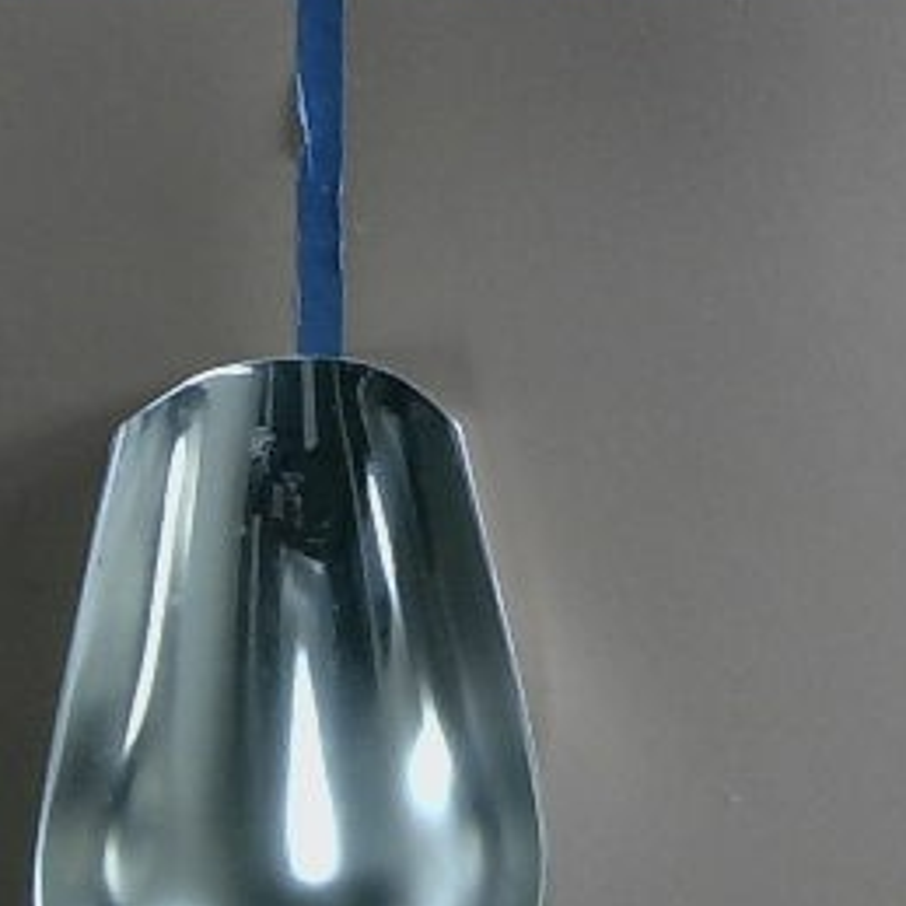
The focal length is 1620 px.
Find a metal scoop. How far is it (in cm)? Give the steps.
Location: (288, 841)
Edges: (54, 746), (529, 746)
Size in pixels = 529 - 54 = 475 px
Real size: about 9.4 cm
Distance from the camera = focal length * real size / size in pixels = 1620 * 9.4 / 475 = 32.1 cm
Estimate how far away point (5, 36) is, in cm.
34.6
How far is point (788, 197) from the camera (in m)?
0.35
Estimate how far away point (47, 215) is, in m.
0.35
